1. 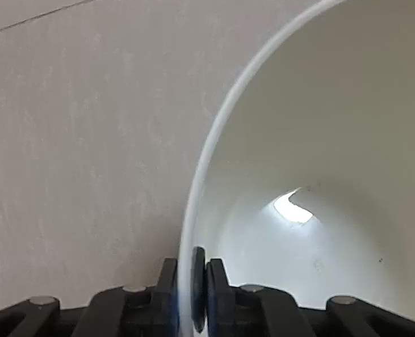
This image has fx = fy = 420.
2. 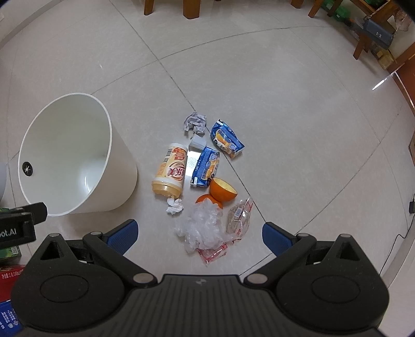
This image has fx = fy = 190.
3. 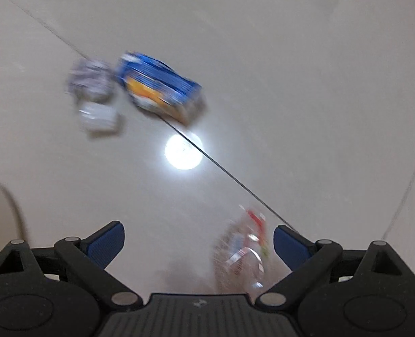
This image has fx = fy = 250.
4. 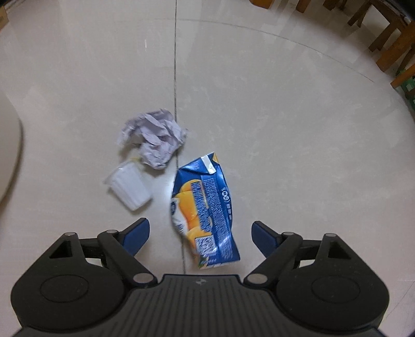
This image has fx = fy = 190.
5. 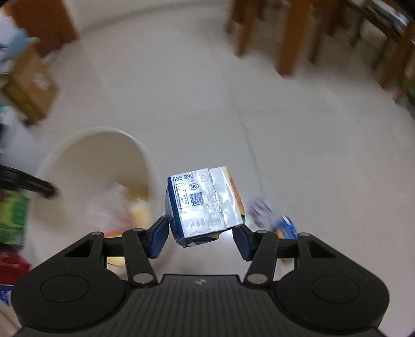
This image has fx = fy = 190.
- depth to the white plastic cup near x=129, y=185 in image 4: 18.6 cm
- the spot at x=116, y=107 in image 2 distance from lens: 58.2 cm
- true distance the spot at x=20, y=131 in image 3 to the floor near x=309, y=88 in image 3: 46.3 cm
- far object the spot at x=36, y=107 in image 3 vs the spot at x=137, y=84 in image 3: The spot at x=36, y=107 in image 3
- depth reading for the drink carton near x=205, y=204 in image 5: 11.7 cm
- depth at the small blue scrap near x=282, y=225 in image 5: 43.8 cm
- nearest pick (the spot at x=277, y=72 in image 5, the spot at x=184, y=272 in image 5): The spot at x=184, y=272 in image 5
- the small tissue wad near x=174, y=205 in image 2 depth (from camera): 52.2 cm
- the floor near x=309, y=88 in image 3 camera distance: 31.6 cm
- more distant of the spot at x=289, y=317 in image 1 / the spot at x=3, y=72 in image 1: The spot at x=3, y=72 in image 1
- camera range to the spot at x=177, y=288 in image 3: 27.4 cm
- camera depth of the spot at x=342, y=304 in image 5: 3.4 cm
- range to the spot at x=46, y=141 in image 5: 63.4 cm
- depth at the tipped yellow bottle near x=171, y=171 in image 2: 50.1 cm
